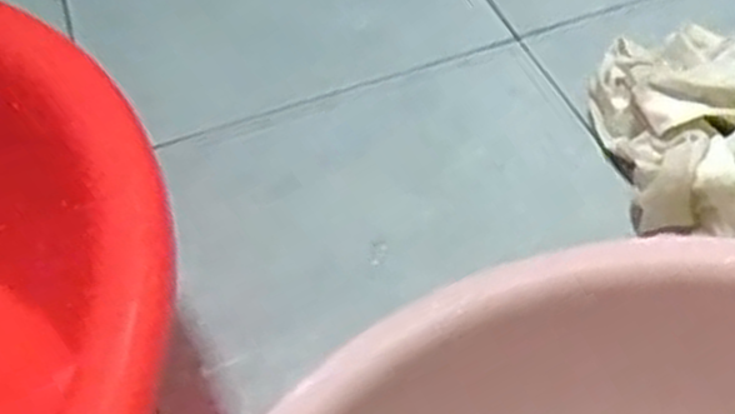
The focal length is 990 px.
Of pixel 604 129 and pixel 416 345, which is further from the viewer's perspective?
pixel 604 129

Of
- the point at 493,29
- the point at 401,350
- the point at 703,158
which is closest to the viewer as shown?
the point at 401,350

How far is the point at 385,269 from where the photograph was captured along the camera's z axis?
1.890ft

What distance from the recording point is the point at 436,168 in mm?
624

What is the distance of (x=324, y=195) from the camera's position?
1.994 ft

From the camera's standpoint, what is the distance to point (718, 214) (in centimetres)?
53.6

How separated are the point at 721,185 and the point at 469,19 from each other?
0.858ft

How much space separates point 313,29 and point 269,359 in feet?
0.927

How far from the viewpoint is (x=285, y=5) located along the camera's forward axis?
753mm

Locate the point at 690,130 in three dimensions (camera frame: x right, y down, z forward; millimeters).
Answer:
(180, -42, 542)

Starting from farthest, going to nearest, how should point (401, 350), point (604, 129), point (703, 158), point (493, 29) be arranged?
1. point (493, 29)
2. point (604, 129)
3. point (703, 158)
4. point (401, 350)

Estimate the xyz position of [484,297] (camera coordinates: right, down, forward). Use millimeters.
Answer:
(43, 33, 365)

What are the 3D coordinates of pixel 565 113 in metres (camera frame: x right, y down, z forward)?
(0.129, -0.061, 0.640)

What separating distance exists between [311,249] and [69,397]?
0.155 m

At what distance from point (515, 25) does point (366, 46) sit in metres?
0.108

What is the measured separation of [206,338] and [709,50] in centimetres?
35.8

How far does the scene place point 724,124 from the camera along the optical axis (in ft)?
1.830

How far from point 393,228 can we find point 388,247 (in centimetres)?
1.4

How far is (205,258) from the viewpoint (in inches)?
22.14

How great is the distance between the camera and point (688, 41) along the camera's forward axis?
2.061ft

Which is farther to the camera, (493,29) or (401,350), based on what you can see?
(493,29)

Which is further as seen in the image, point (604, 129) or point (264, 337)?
point (604, 129)

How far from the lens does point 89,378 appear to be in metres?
0.549
